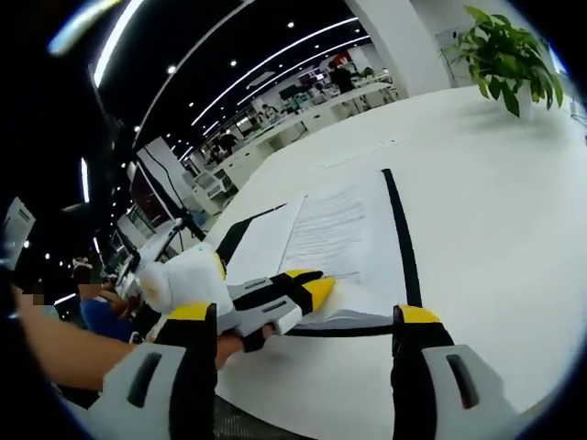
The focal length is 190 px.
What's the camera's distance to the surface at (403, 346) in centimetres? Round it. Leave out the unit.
10
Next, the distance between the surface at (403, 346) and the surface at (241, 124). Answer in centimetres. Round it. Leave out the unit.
641
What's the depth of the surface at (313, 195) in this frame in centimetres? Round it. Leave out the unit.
43
